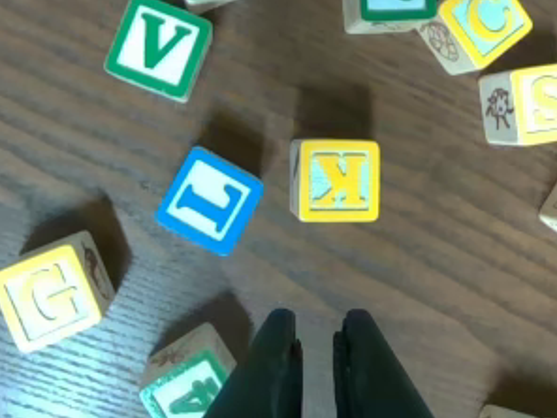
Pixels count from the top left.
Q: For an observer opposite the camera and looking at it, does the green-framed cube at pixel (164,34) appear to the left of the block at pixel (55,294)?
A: yes
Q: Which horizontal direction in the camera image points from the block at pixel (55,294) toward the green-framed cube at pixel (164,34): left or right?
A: right
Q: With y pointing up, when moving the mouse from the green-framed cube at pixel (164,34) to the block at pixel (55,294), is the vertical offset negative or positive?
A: negative
